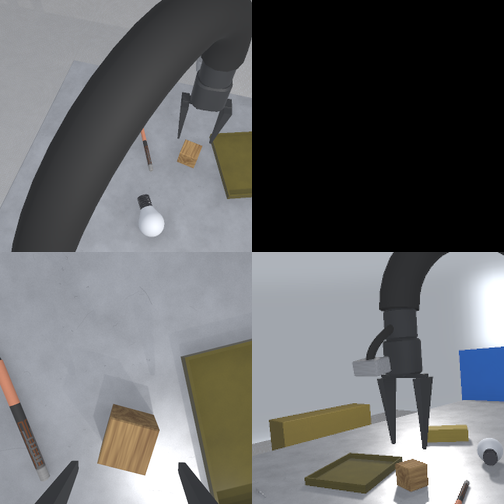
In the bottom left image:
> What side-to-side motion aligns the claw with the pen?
9.9 cm left.
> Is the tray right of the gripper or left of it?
Right.
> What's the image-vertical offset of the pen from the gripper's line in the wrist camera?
1.6 cm up.
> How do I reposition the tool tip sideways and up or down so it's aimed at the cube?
0.0 cm right, 0.3 cm up.
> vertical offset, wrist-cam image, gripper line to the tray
0.8 cm up.
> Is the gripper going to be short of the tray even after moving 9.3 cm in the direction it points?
No.
